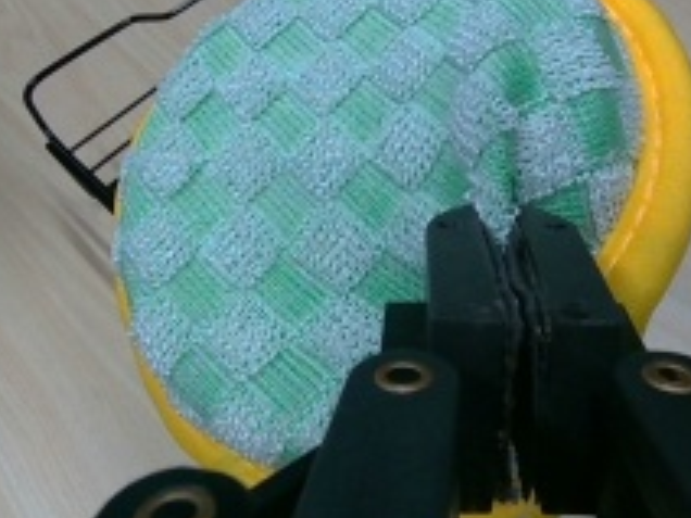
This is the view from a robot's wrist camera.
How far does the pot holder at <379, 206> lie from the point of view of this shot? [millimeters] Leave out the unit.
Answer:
115
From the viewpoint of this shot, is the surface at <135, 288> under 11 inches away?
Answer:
Yes
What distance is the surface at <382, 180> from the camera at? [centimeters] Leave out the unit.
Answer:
11.6
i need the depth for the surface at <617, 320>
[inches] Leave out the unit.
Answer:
2.8
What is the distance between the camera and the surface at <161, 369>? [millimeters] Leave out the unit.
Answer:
127
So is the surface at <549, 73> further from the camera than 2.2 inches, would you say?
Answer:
Yes
